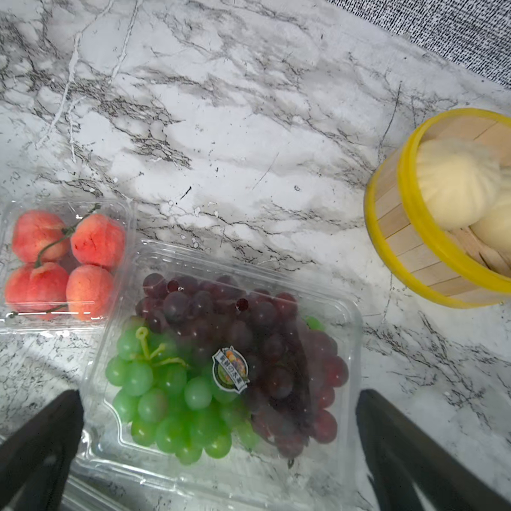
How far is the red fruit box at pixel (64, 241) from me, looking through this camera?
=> 231 mm
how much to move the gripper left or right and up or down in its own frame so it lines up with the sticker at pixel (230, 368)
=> Right: 4 mm, then down: 51 mm
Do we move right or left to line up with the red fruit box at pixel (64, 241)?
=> Left
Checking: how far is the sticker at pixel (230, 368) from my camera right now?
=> 173 mm
